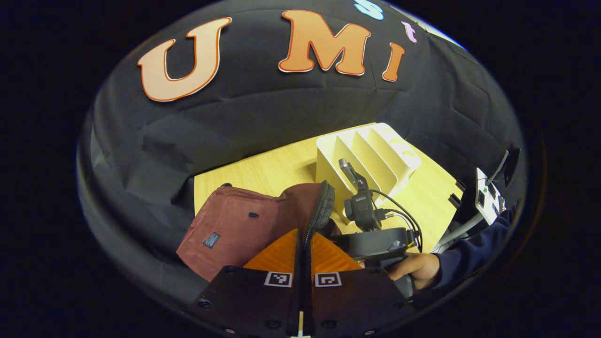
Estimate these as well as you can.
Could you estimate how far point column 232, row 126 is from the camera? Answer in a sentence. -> The camera is 48.5 centimetres from point column 232, row 126.
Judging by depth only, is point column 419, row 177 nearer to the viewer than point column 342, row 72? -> No.
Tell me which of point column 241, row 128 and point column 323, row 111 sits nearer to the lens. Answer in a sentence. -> Point column 241, row 128 sits closer.
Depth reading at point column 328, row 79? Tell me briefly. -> Estimated at 46.9 centimetres.
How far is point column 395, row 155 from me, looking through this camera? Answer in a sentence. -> That's 46.4 centimetres.
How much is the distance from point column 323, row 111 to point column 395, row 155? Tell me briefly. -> 37.1 centimetres or so.
